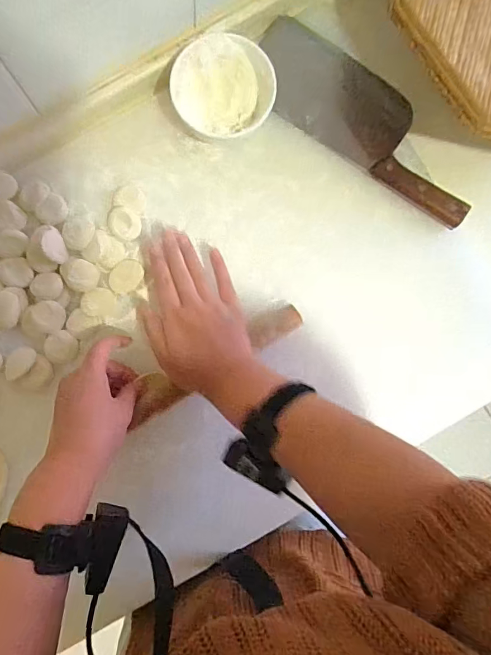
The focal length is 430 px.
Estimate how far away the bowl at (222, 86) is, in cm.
49.3
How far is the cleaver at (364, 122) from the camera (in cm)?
51.1
